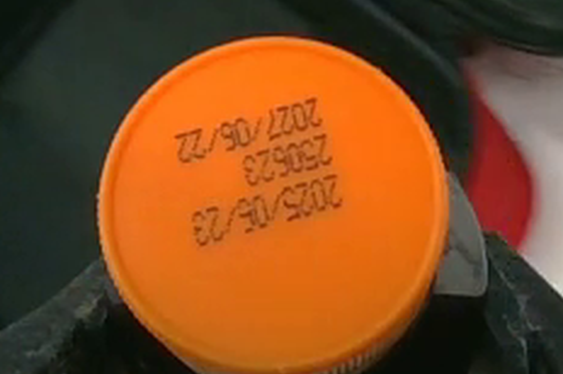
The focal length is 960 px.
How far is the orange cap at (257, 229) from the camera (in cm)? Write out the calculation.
True size ~ 3.3 cm
Endpoints: (152, 335), (399, 87)
Size in pixels = sqrt((399 - 152)**2 + (335 - 87)**2) = 350 px
Depth = focal length * true size / size in pixels = 960 * 3.3 / 350 = 9.1 cm
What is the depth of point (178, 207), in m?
0.087
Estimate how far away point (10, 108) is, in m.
0.436
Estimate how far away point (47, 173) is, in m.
0.417
